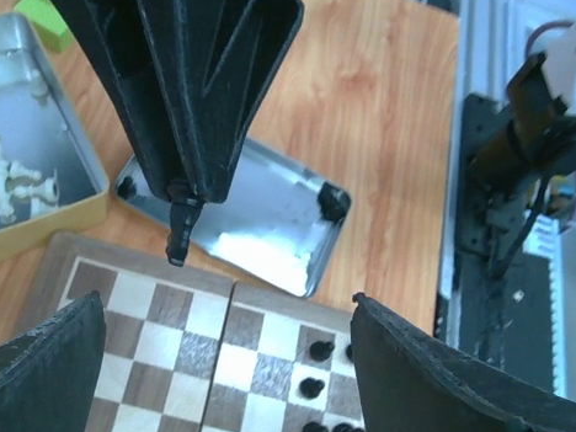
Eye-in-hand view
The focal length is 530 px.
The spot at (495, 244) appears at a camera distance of 540mm.
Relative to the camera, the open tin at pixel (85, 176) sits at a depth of 439mm.
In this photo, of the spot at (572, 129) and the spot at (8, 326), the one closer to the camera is the spot at (8, 326).
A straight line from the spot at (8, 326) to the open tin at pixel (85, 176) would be 139mm long.
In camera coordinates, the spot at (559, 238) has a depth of 581mm.
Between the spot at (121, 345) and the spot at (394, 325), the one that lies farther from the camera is the spot at (121, 345).
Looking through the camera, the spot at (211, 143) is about 182mm away.
